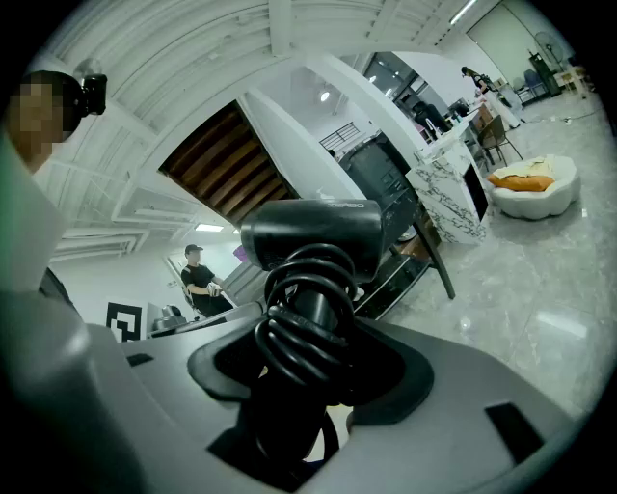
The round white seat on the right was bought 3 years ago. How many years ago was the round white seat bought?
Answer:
It was bought 3 years ago.
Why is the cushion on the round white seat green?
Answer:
The cushion on the round white seat is orange, not green.
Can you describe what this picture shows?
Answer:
A tilted fisheye view of a bright indoor space with a pale, glossy floor, showing a black cylindrical device with a coiled cable up close, a few people, and some furniture in the background.
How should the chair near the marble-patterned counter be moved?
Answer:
Lift it by its frame rather than dragging it, so its legs don't scratch the floor.
Q: distance between the point at (x=313, y=232) and the spot at pixel (x=182, y=262), in inches? Answer in JSON.
Answer:
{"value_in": 131.6}
How far away from the viewer does the point at (x=313, y=232) sit, in inches? Answer in JSON.
Answer:
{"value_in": 4.4}
the spot at pixel (x=305, y=135) further from lens than the spot at pixel (x=182, y=262)
Answer in JSON.
Answer:
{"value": false}
